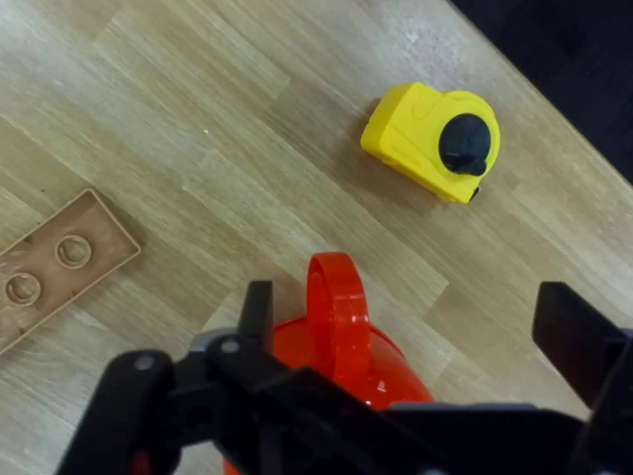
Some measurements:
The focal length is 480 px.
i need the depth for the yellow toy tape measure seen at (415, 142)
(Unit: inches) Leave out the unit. 9.5
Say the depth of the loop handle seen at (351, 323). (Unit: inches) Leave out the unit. 7.4
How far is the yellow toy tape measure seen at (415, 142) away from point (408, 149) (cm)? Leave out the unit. 0.5
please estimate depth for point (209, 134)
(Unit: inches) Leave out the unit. 10.1
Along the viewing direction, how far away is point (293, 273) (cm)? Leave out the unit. 27.1
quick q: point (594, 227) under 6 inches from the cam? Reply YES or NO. NO
